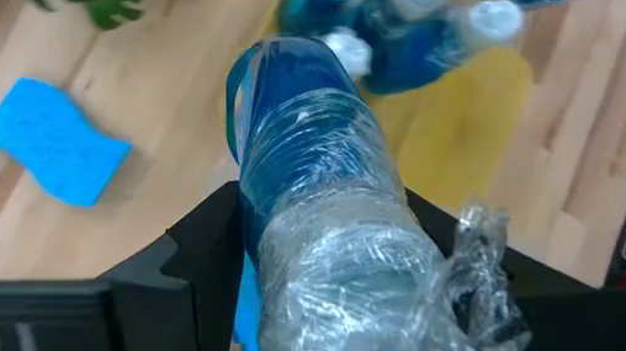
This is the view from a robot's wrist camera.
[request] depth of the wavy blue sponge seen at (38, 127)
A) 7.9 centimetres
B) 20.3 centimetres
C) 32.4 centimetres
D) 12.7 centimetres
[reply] C
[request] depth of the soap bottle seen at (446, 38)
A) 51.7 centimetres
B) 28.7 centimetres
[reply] B
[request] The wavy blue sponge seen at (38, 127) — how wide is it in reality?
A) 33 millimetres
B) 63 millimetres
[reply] B
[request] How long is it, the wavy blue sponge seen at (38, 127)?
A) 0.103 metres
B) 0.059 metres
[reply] A
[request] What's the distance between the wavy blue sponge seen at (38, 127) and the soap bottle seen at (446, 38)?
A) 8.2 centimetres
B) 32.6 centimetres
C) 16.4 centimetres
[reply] B
